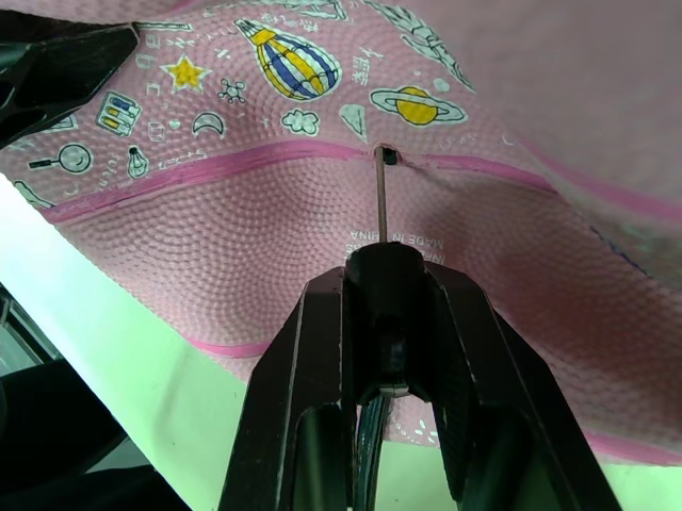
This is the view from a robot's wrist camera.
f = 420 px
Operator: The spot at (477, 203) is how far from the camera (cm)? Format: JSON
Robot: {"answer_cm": 10.8}
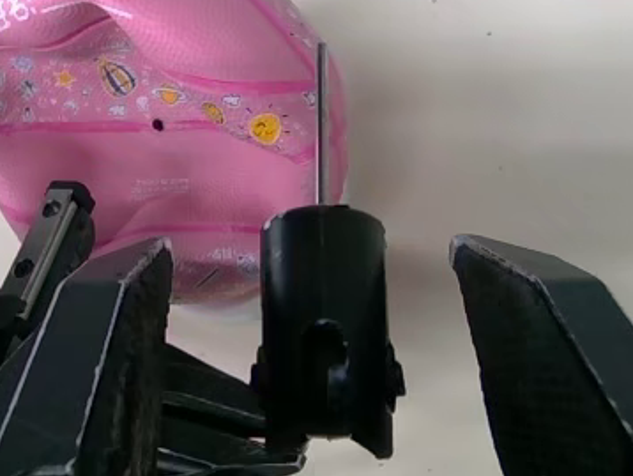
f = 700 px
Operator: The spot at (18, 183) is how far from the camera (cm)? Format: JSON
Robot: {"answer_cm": 29.0}
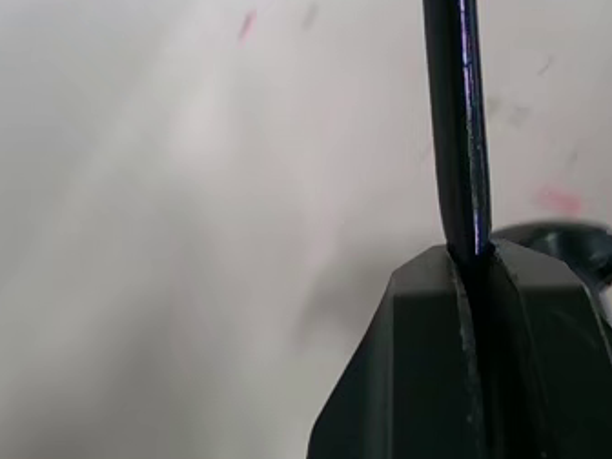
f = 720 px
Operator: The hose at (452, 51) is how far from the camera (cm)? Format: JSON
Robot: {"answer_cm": 8.6}
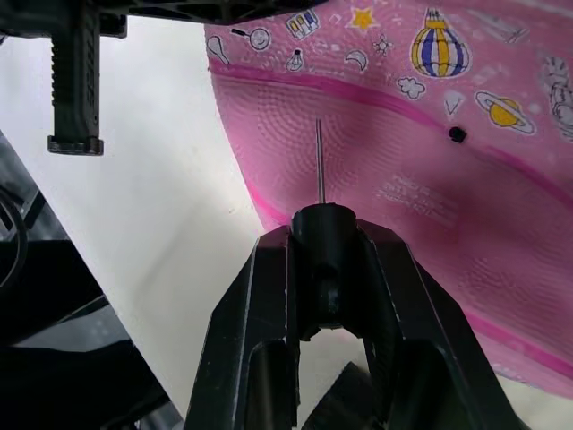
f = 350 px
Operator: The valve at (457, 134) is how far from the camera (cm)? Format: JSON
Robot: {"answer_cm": 13.7}
